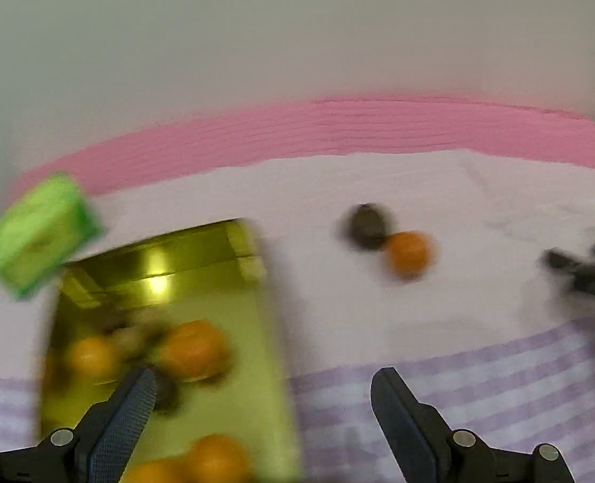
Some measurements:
point column 379, row 436 z-depth ... 19.0 cm
nearest to cam (point column 179, row 374|point column 147, row 216) ... point column 179, row 374
closest between point column 334, row 459 and the green tissue box ... point column 334, row 459
